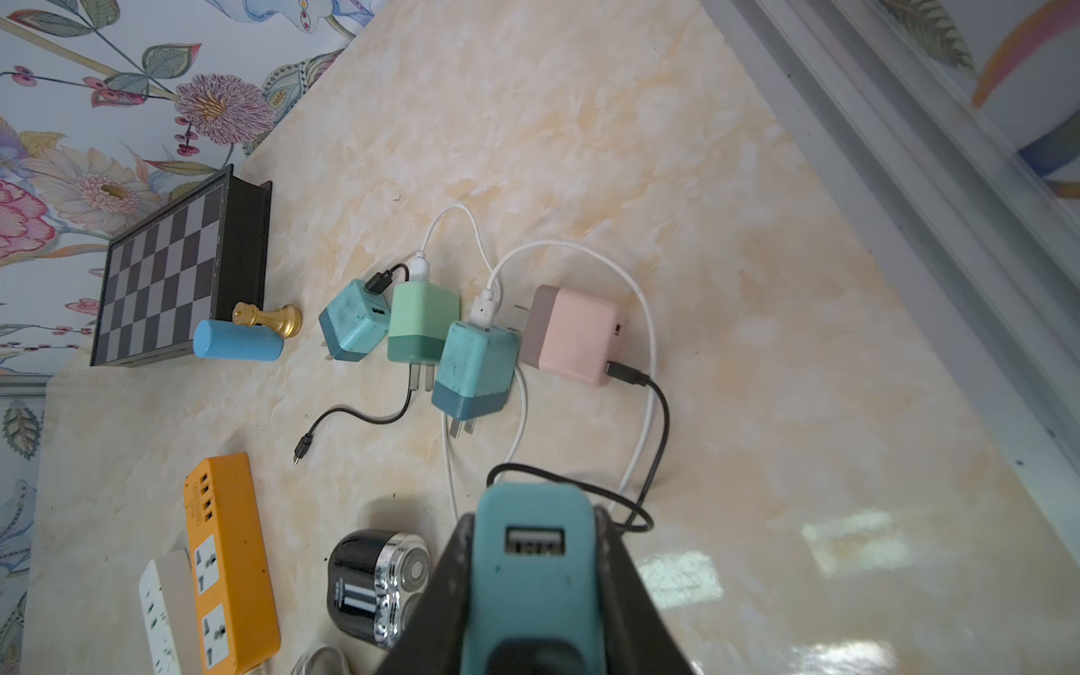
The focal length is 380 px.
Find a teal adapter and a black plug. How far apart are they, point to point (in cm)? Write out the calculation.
Teal adapter: pixel (534, 538), depth ≈ 8.3 cm
Black plug: pixel (620, 371), depth ≈ 18.4 cm
Difference in the image plane ≈ 4.9 cm
Depth difference = 18.4 − 8.3 = 10.1 cm
Total distance = √(difference in the image plane² + depth difference²) = √(4.9² + 10.1²) = 11.2 cm
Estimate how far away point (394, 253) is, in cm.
29.8
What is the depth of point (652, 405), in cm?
18.7
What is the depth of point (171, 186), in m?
0.478
